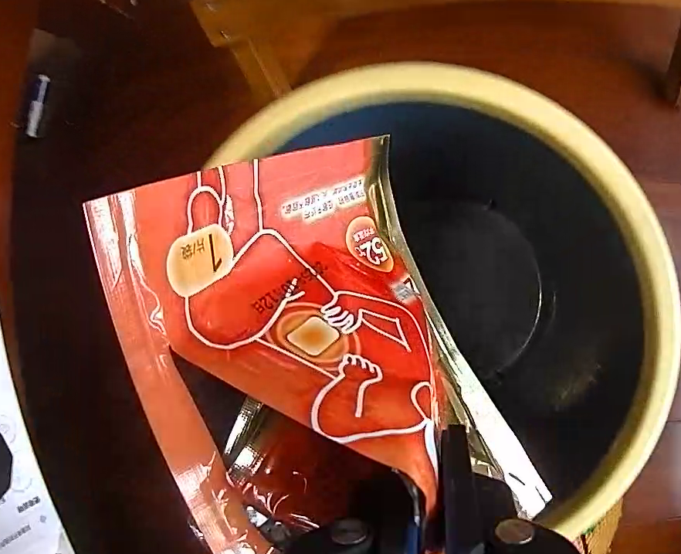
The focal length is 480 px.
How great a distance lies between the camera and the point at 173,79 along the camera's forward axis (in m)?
0.53

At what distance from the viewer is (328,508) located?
4.40 inches

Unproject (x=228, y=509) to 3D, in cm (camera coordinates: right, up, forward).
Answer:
(-3.1, -5.9, 11.1)

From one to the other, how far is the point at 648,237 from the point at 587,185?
0.119 ft

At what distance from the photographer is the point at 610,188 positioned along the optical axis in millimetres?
178

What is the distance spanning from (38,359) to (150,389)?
65.9 centimetres

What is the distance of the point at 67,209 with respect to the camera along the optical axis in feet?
1.91

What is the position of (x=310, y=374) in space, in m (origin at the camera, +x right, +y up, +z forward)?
(-0.008, -0.023, 0.112)

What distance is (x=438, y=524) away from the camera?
92mm

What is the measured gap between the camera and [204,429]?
0.11 metres

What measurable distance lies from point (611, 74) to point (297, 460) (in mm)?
491

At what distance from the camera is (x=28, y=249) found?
61.0 cm

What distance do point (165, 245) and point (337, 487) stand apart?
0.08 m

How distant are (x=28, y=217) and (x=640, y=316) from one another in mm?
757

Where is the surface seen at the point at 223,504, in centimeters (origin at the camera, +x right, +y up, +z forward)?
(-3.2, -5.7, 11.1)

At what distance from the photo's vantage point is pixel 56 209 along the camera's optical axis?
1.931 feet

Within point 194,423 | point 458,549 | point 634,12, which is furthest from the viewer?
point 634,12

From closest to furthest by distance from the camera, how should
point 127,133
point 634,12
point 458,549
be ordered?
point 458,549
point 634,12
point 127,133

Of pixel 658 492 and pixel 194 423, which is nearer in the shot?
pixel 194 423

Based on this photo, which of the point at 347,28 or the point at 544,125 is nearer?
the point at 544,125

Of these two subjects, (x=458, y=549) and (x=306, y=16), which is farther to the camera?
(x=306, y=16)

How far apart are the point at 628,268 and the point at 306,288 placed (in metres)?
0.15

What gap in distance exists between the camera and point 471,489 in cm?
8.9
